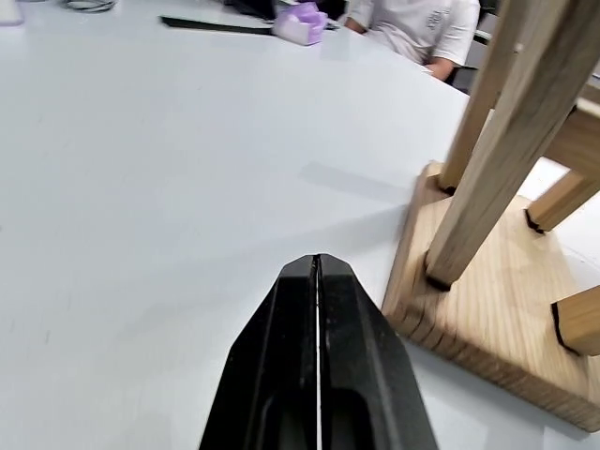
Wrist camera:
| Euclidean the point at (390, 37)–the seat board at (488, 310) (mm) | 1331 |
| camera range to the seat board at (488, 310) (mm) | 176 |
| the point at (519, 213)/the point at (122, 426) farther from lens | point at (519, 213) |
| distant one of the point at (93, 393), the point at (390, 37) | point at (390, 37) |
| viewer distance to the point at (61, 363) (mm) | 125 |
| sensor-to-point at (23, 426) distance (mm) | 106 |
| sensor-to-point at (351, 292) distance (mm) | 73 |
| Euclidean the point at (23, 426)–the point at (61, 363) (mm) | 25 |
